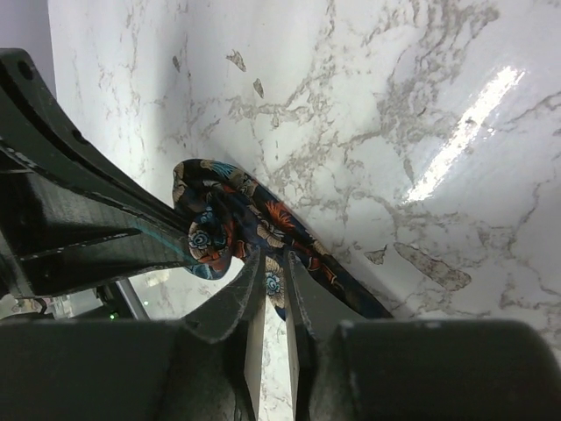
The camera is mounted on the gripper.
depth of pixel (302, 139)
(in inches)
5.8 in

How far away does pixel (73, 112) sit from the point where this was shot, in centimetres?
41.3 cm

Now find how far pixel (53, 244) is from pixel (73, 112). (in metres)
0.330 m

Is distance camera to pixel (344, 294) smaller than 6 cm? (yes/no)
no

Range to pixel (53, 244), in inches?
6.0 in

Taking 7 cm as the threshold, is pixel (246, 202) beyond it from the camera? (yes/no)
yes

